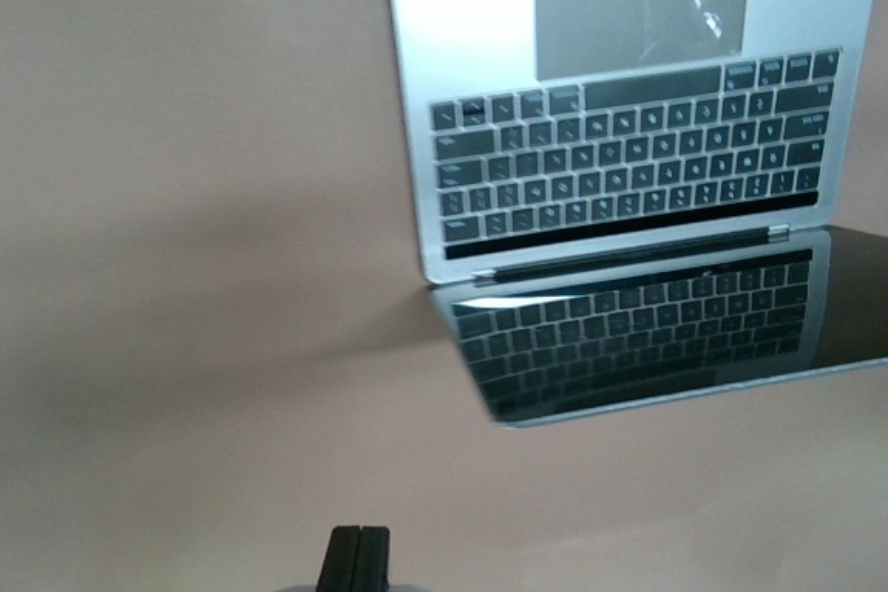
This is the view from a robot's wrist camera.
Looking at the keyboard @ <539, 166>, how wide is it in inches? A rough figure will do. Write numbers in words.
Four inches

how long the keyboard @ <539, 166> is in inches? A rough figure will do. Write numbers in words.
Eleven inches

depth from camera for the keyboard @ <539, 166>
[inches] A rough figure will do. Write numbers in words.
Sixteen inches

